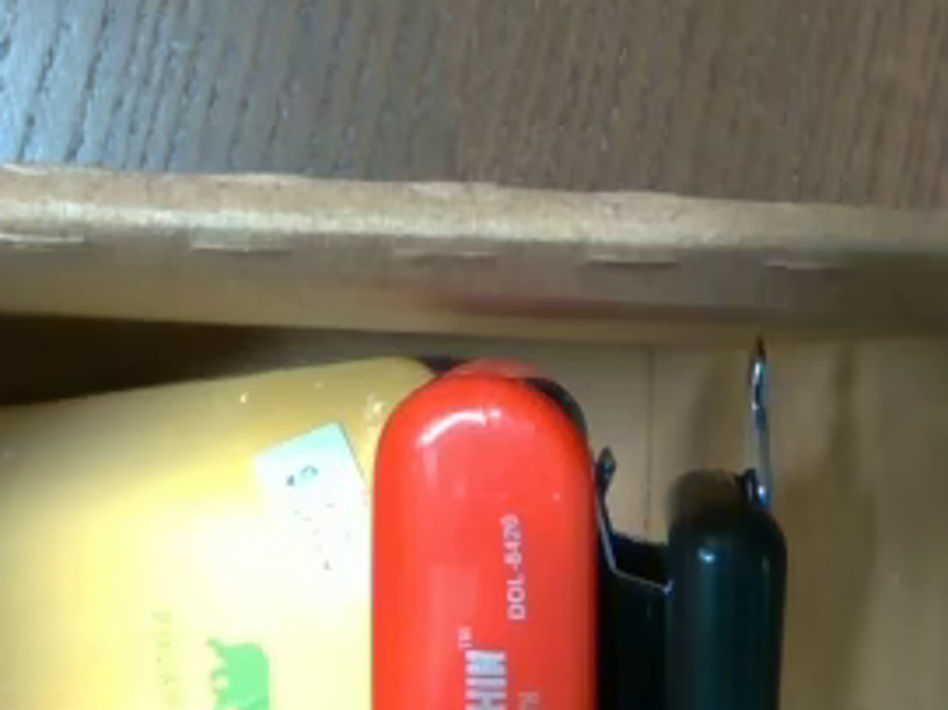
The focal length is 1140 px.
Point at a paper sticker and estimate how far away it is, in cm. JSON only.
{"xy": [302, 470], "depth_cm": 14.5}
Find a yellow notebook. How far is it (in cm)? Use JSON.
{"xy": [78, 564], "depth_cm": 14.1}
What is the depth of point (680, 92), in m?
0.164
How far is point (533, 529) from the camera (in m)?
0.075
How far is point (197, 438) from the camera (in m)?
0.143
